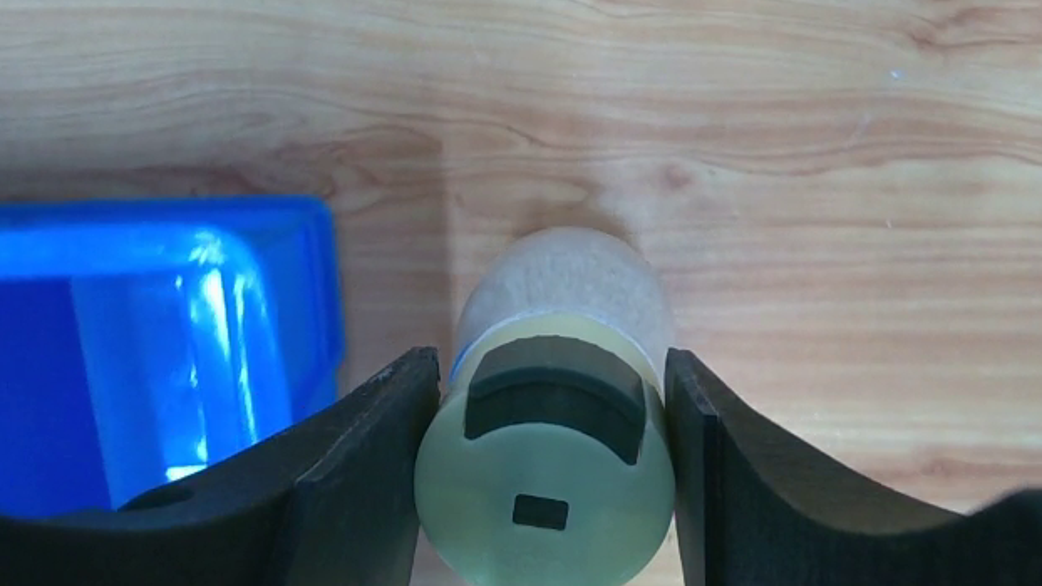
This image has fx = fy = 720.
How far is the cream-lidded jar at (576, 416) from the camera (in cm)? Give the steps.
Actual size ≈ 3.8 cm
Edges: (436, 416), (662, 416)
Size in pixels = 662 - 436 = 226 px
Depth = focal length × actual size / size in pixels = 720 × 3.8 / 226 = 12.1 cm
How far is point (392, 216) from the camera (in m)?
0.24
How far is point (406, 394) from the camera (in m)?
0.12
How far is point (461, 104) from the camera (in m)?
0.24
